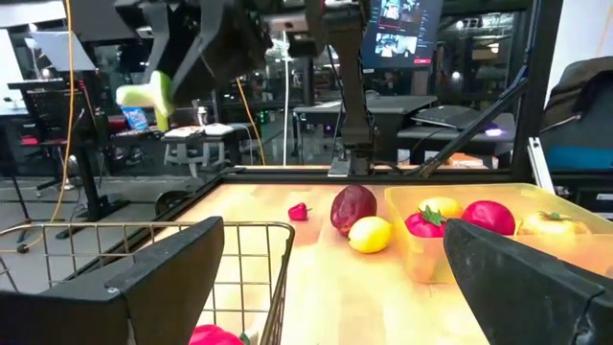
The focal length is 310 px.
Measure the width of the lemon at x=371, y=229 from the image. 6.2 centimetres
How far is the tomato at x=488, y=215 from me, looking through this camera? 41.7 centimetres
